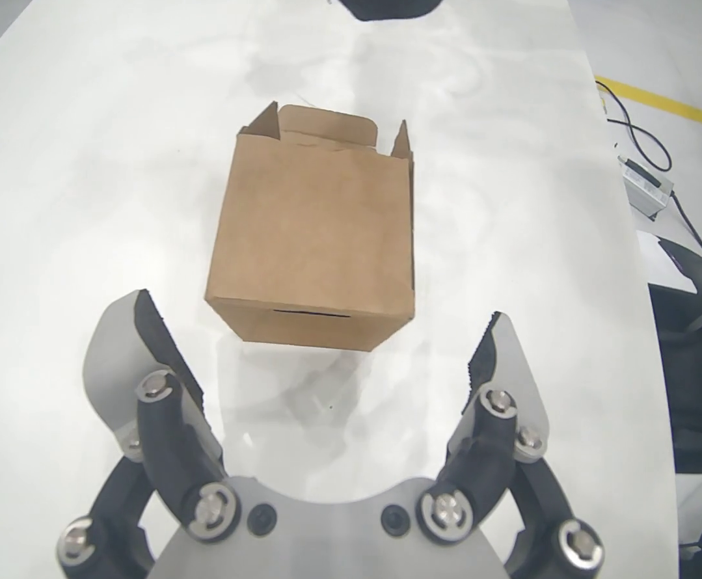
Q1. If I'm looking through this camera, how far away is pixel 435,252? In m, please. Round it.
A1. 0.23 meters from the camera.

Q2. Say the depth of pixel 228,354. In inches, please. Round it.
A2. 7 inches, roughly.

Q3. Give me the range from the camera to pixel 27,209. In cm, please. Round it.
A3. The depth is 19 centimeters.

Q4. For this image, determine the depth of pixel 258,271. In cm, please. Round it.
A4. It's about 12 centimeters away.

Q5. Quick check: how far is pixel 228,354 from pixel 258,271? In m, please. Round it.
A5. Straight line: 0.09 meters.

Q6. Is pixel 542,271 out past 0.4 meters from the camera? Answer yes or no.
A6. No.

